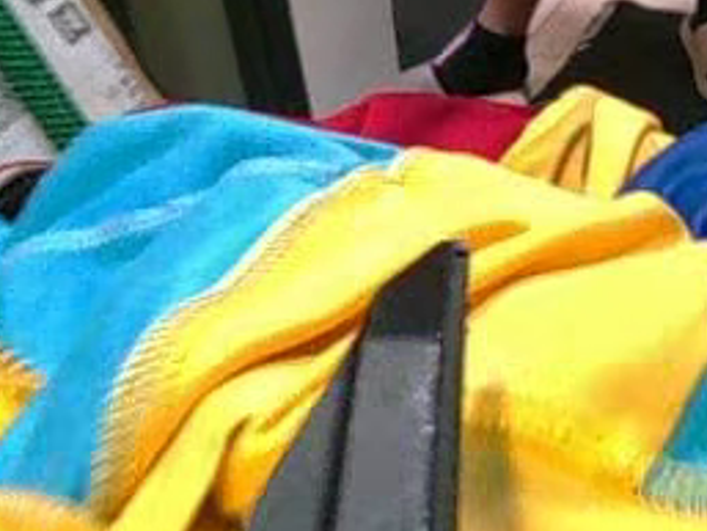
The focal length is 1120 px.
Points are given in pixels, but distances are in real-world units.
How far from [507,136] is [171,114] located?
101 millimetres

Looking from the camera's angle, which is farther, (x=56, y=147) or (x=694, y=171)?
(x=56, y=147)

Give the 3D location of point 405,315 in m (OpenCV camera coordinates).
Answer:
(0.005, 0.004, 0.096)

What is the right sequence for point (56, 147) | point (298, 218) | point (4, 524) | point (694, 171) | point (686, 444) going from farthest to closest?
point (56, 147) → point (694, 171) → point (298, 218) → point (4, 524) → point (686, 444)

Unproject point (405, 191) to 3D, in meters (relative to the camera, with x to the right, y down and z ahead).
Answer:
(0.009, -0.013, 0.197)

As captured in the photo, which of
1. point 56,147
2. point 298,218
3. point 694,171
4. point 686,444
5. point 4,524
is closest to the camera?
point 686,444

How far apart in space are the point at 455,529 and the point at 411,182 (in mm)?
126

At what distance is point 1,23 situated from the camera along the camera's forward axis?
0.355 metres

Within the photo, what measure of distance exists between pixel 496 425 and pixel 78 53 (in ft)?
0.946

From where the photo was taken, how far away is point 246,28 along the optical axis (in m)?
1.109

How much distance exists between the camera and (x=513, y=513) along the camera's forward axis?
11.4 centimetres

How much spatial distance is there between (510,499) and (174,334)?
67mm

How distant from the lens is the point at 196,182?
249 mm

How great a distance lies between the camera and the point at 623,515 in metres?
0.110

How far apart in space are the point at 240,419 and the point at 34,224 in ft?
0.418

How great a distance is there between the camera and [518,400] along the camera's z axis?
0.399 ft

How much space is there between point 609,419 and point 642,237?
6.7 cm

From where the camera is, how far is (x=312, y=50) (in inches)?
46.17

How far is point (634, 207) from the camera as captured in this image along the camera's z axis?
18.1 centimetres

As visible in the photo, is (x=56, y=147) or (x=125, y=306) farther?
(x=56, y=147)

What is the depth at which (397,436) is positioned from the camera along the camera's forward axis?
8.3 cm

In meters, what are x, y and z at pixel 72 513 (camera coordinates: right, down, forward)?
(-0.035, 0.031, 0.154)

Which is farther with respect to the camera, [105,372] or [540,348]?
[105,372]
